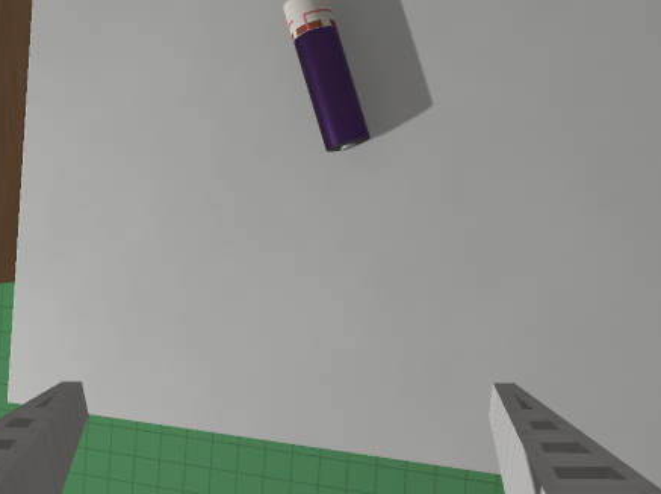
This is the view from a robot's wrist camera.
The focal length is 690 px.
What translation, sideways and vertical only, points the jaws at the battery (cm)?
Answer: Go 0.3 cm right and 1.1 cm up.
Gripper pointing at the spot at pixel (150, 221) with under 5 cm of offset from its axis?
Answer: No
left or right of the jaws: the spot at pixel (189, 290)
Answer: Left for the spot at pixel (189, 290).
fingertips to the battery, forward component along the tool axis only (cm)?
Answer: 20.6 cm.
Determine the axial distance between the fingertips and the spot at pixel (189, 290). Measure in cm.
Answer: About 19.4 cm along the axis.
